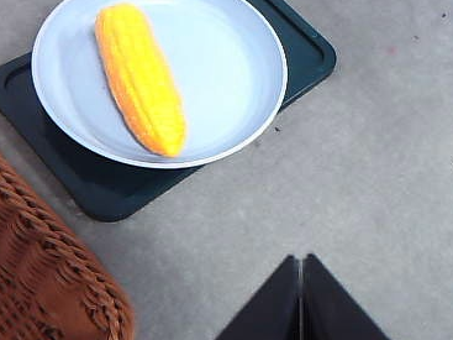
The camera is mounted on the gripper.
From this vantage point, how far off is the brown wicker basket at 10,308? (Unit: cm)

35.8 cm

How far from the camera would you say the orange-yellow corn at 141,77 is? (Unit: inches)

17.5 in

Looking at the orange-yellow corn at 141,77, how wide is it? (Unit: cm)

5.0 cm

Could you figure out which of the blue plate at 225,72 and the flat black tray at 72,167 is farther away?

the blue plate

